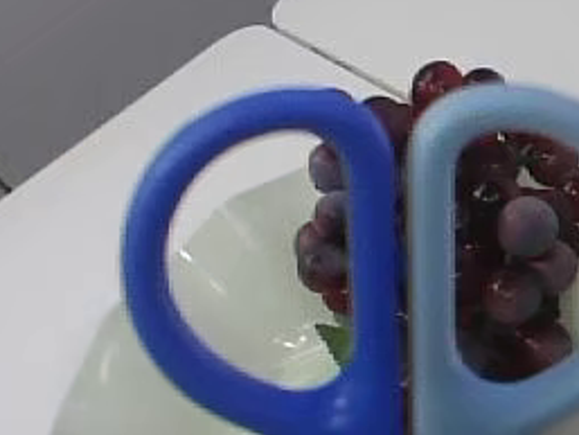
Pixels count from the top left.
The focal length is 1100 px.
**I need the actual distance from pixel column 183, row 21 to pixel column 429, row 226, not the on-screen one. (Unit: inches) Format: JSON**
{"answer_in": 44}

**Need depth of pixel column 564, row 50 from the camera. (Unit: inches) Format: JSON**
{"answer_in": 22}

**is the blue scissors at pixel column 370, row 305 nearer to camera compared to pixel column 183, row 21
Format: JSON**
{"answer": true}

